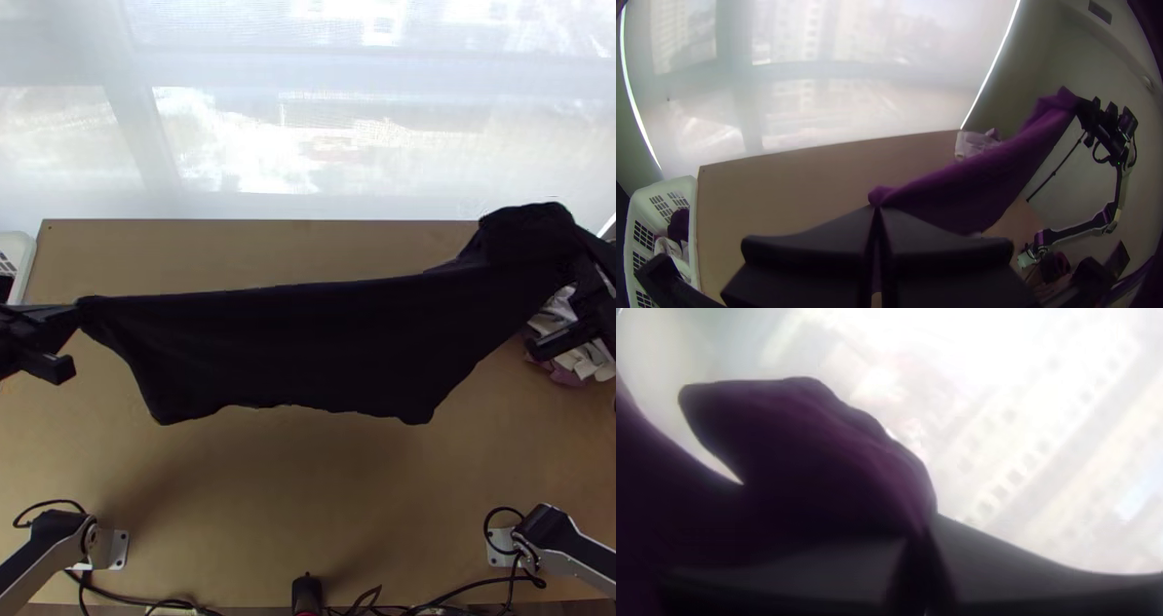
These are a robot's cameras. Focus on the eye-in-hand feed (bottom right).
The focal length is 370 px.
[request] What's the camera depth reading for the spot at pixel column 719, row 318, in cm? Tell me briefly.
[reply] About 86.2 centimetres from the camera.
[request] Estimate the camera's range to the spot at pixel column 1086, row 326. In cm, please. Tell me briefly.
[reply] 62.1 centimetres.
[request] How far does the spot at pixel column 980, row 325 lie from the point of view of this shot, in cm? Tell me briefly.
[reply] About 68.7 centimetres from the camera.
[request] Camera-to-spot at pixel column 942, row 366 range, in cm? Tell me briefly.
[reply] About 72.3 centimetres.
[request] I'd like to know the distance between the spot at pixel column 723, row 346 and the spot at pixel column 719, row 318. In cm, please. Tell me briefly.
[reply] Estimated: 8.2 centimetres.
